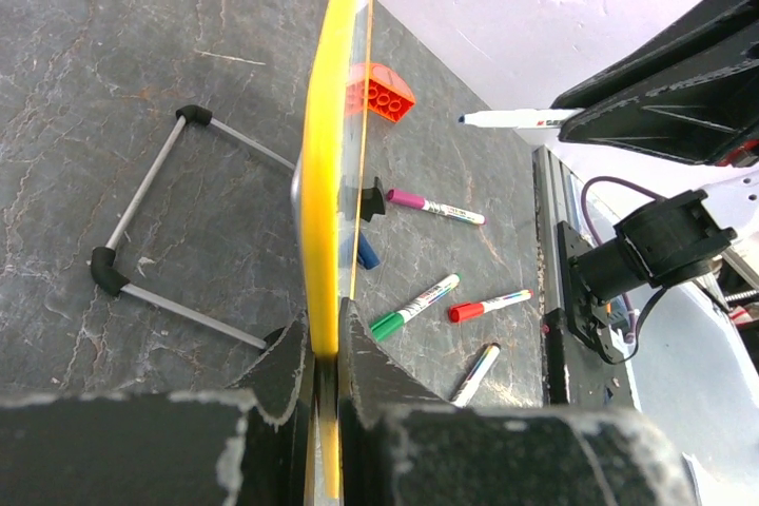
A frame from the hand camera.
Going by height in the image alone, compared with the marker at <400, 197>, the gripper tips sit lower.
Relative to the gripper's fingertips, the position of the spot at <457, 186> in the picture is higher.
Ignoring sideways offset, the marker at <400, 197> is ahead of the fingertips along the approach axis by 8.7 inches.
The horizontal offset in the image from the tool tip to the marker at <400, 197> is 2.4 inches right.
